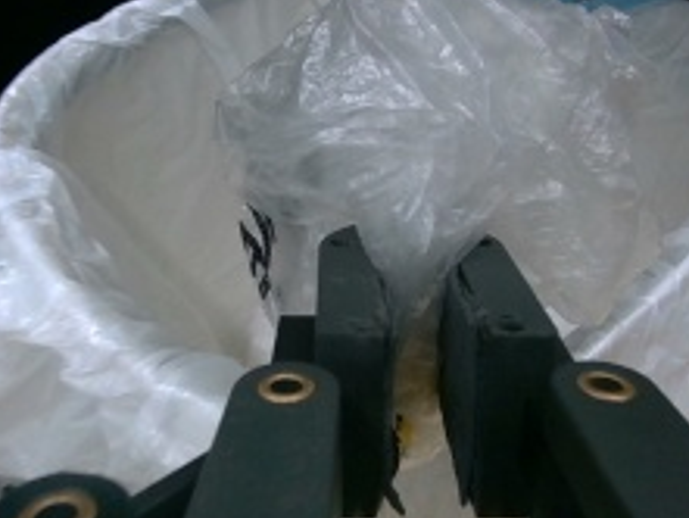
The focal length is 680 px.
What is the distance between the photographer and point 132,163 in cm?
25.4

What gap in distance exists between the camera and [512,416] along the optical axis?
79 mm

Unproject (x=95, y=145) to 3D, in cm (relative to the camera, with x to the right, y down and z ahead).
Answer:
(-8.5, -3.9, 23.0)

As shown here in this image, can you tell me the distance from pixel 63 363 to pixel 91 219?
0.172 ft

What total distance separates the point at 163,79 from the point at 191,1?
29mm

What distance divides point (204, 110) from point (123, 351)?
15.1 centimetres

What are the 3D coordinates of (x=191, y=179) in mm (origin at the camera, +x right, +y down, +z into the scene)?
(-64, -34, 284)

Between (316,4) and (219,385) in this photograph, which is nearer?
(219,385)

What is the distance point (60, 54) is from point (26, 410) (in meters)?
0.109

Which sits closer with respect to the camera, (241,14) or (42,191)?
(42,191)

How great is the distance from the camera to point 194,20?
0.236 metres

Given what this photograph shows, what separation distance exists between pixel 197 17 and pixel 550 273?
17.0cm

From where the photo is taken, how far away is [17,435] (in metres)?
0.173

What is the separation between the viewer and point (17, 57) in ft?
3.476

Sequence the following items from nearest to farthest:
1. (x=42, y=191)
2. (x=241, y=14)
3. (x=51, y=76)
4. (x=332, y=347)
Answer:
(x=332, y=347) < (x=42, y=191) < (x=51, y=76) < (x=241, y=14)

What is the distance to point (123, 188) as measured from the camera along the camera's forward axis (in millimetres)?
255

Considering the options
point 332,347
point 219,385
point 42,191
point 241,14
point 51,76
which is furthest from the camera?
point 241,14

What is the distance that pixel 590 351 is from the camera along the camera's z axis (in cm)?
11.5

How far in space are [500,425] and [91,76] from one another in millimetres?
187

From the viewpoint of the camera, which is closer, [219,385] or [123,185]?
[219,385]

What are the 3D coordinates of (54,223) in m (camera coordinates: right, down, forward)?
(-0.070, -0.009, 0.164)

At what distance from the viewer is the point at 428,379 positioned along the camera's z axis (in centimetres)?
10.3

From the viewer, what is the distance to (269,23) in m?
0.259
